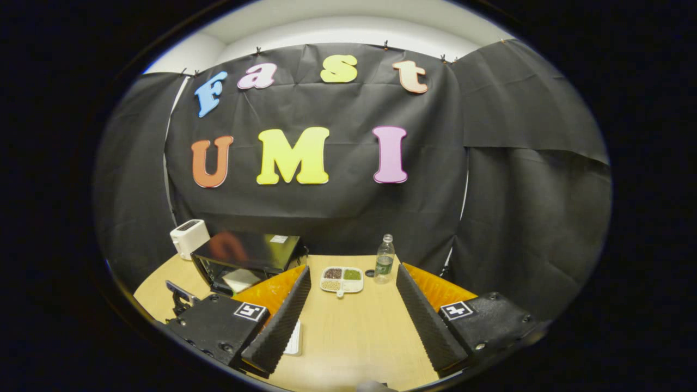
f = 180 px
### What's the distance to the bottle @ 384,259 from the camera position?
(1) 36 cm
(2) 56 cm
2

### Estimate how far from the lens the divided snack dish @ 342,279 is.
(1) 28 cm
(2) 298 cm
(3) 62 cm
(4) 136 cm
3

### Compute the depth of the oven @ 245,256 in camera coordinates.
(1) 204 cm
(2) 94 cm
(3) 444 cm
(4) 43 cm
4

